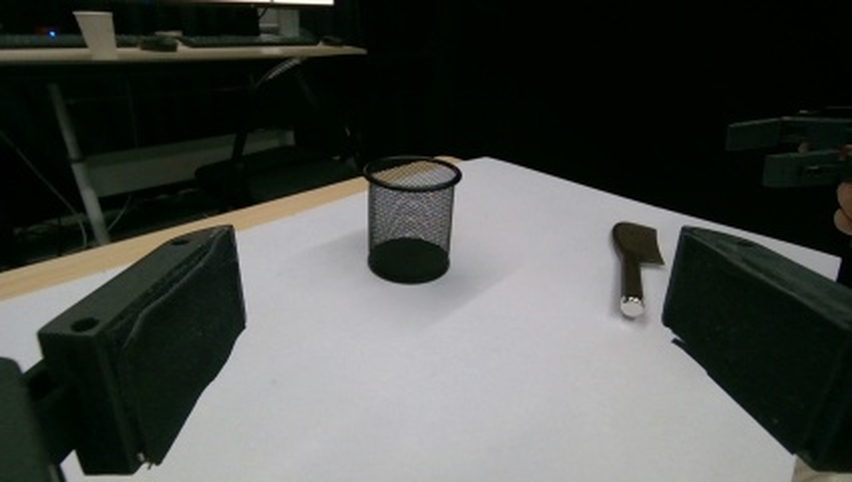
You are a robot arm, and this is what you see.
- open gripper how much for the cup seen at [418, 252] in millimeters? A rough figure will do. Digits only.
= 75
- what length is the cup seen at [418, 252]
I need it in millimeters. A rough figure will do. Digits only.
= 125
